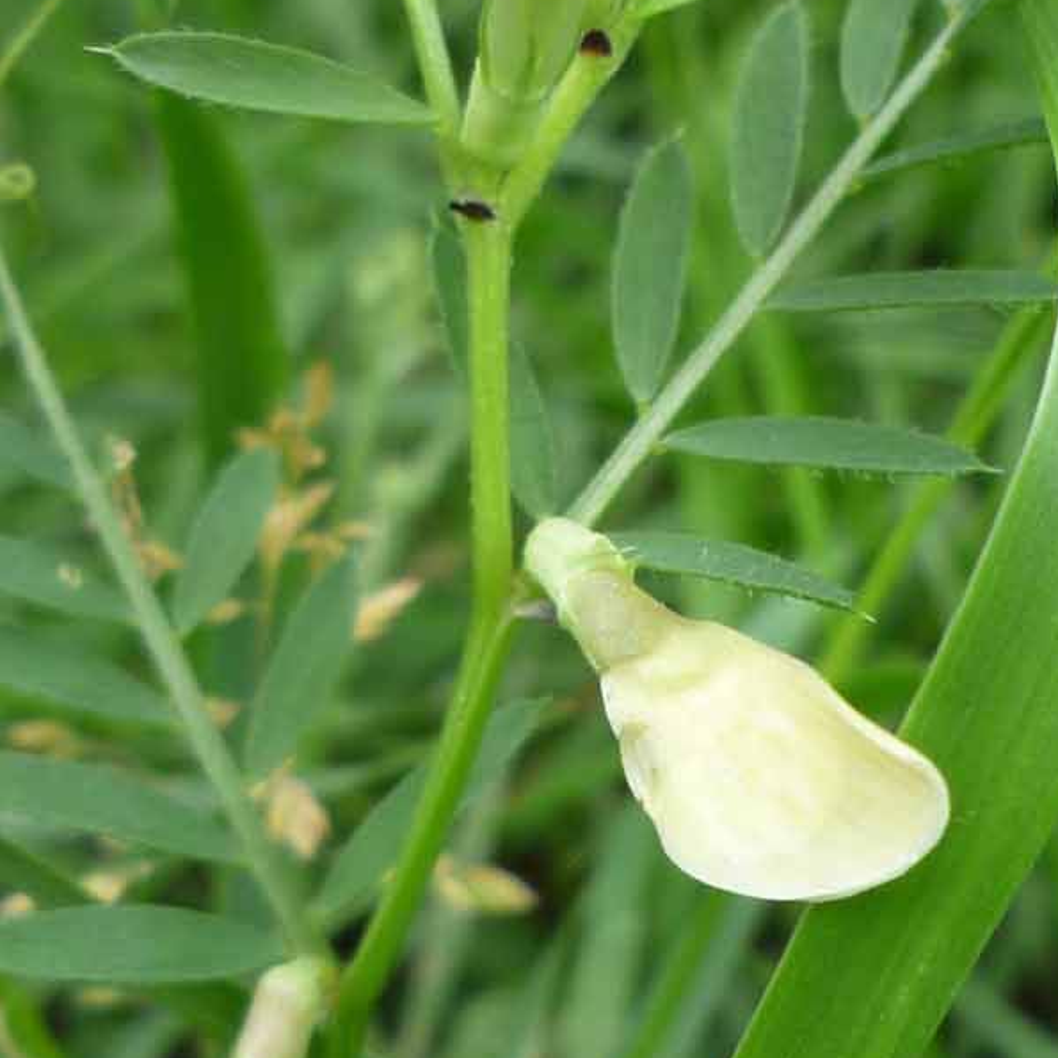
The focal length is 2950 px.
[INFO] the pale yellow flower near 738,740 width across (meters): 0.01
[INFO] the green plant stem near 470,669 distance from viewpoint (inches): 6
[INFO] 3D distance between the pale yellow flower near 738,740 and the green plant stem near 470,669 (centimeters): 2
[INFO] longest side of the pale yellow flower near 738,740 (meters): 0.02
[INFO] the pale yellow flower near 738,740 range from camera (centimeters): 14
